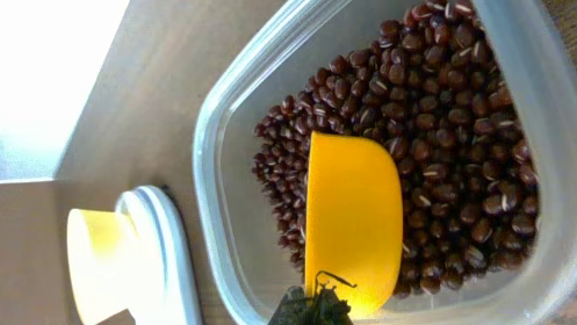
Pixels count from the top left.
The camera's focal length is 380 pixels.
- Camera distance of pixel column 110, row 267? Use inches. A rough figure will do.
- Maybe 14 in.
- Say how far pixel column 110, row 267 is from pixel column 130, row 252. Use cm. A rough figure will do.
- That's roughly 2 cm.
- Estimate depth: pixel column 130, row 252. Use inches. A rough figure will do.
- Approximately 15 in.
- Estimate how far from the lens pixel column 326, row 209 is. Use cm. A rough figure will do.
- Approximately 11 cm.
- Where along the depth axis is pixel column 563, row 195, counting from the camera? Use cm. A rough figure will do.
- About 7 cm.
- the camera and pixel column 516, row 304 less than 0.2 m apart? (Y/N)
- Y
